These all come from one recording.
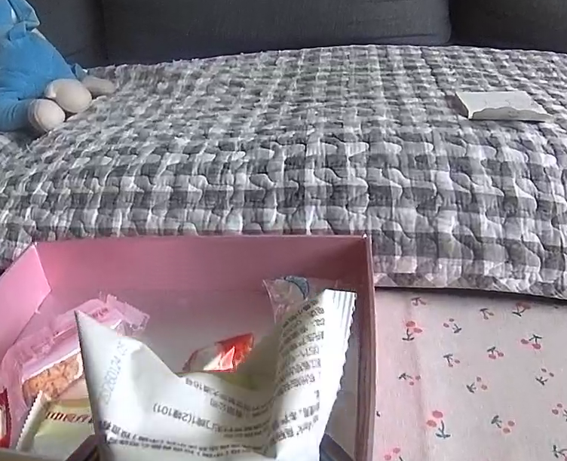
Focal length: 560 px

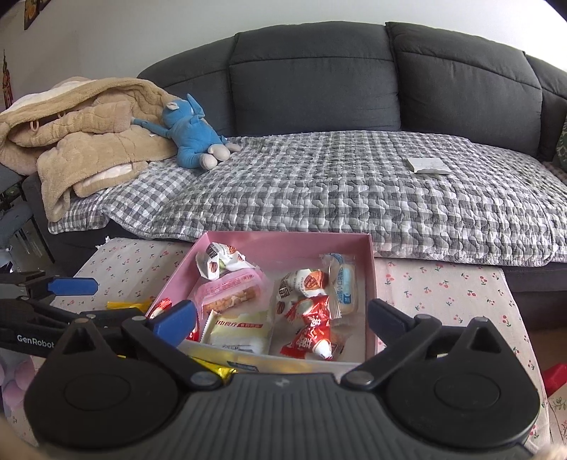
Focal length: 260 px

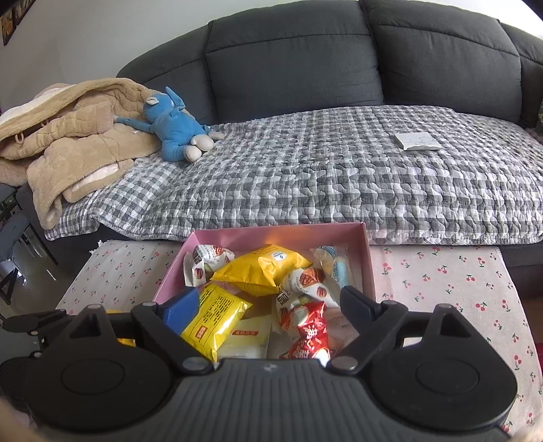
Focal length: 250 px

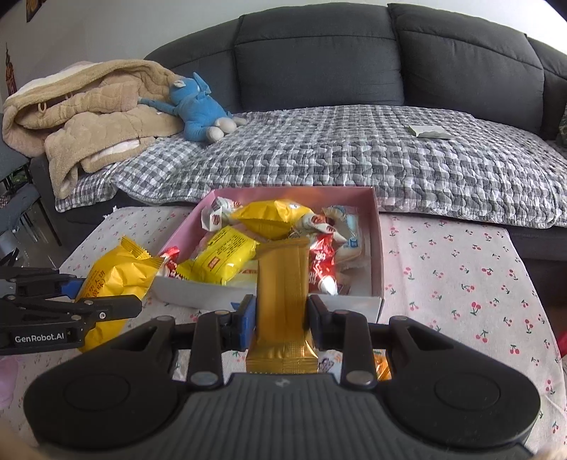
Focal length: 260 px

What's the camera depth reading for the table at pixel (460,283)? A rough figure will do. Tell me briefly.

About 10 in.

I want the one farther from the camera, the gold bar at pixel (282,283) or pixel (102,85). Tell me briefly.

Farther: pixel (102,85)

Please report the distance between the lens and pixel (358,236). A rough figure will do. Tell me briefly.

Looks like 12 in.

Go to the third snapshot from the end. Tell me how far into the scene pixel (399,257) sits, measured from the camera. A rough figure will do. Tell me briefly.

It's roughly 14 in from the lens.

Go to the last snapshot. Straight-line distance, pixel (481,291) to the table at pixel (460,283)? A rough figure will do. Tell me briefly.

Around 1 in, point to point.

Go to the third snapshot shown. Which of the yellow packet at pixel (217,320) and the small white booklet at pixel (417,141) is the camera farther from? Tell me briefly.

The small white booklet is farther.

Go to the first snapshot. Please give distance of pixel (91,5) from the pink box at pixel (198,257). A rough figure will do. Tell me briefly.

About 28 in apart.

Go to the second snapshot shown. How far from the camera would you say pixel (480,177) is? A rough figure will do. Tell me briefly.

I'd say 16 in.

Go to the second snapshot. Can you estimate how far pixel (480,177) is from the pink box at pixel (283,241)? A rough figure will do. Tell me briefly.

~16 in

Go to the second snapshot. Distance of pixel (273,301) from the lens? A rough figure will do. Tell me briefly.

Somewhere near 12 in.

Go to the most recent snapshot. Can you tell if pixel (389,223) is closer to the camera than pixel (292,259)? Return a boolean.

false

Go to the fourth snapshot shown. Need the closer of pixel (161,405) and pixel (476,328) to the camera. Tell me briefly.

It looks like pixel (161,405) is nearer.

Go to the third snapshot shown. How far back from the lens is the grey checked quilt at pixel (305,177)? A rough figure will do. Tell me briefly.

About 16 in from the camera.

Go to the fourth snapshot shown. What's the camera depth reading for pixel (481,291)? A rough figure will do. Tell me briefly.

The camera is 9 in from pixel (481,291).

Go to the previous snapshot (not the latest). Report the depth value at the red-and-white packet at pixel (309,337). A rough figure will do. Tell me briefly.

Depth: 8 in.

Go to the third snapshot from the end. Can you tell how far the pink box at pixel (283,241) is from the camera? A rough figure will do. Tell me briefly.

15 in.

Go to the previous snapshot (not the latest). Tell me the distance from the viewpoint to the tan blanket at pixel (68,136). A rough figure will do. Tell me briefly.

Looks like 25 in.

